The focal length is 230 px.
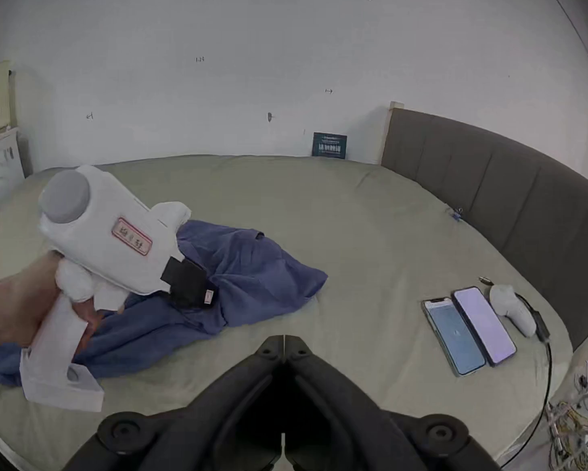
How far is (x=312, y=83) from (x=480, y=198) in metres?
0.85

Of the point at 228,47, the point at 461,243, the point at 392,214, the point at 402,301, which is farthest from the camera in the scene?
the point at 228,47

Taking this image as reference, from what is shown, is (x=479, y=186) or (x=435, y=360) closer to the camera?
(x=435, y=360)

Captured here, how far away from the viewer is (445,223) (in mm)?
532

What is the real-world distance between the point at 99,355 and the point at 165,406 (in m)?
0.11

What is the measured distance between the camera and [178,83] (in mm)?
810

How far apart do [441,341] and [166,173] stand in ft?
2.94

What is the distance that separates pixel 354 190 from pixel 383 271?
36.2 centimetres

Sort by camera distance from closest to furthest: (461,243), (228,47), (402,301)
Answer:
1. (402,301)
2. (461,243)
3. (228,47)

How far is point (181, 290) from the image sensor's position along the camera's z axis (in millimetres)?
187

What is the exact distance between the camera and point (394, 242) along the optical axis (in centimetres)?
46.1

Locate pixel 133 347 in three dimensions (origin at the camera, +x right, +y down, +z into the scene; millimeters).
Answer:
(-189, 133, 206)

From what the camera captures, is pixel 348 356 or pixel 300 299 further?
pixel 300 299

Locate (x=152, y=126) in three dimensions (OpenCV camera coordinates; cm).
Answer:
(-67.4, -52.8, 88.6)

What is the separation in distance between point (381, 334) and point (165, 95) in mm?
1191

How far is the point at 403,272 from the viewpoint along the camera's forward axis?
0.39 metres

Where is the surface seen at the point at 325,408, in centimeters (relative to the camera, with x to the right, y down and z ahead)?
(1.0, 5.3, 5.7)

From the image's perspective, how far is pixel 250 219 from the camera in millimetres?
489

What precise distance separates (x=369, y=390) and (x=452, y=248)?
39.4 centimetres

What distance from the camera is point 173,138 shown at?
0.94 m

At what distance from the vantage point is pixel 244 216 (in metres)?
0.50

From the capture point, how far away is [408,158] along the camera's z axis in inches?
33.00

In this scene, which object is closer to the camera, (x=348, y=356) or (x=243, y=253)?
(x=348, y=356)
